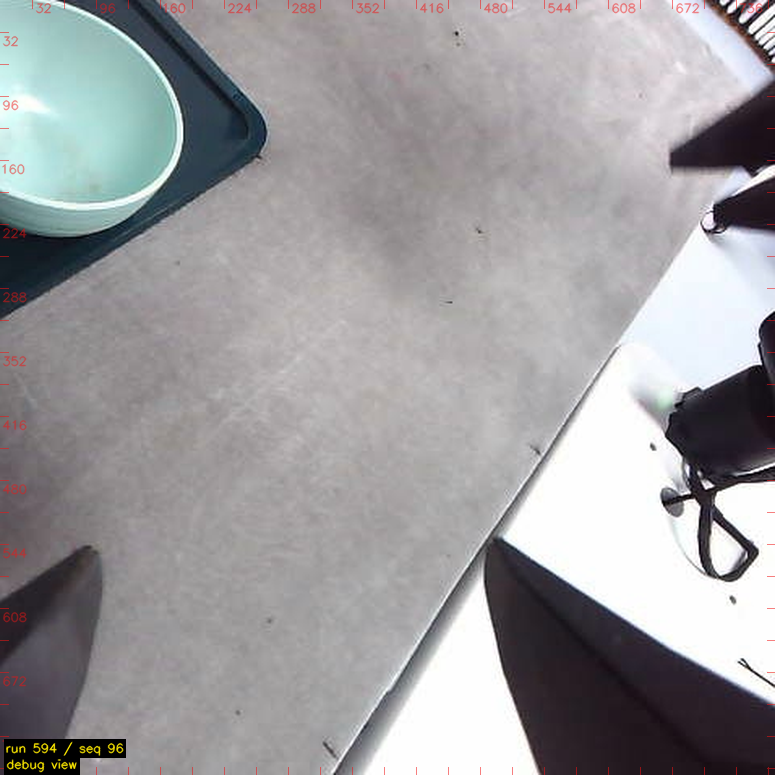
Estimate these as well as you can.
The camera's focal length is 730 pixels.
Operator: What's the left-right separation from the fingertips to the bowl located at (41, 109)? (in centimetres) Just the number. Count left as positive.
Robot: 13.5
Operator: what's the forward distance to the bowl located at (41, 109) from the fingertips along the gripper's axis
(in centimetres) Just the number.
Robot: 31.2
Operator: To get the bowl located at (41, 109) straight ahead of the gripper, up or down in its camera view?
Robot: up
